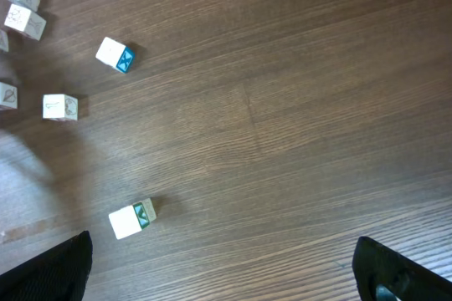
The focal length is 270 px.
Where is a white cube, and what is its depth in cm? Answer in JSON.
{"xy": [60, 104], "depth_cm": 34.6}
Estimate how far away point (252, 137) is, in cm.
35.4
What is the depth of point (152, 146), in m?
0.364
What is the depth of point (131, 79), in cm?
37.0
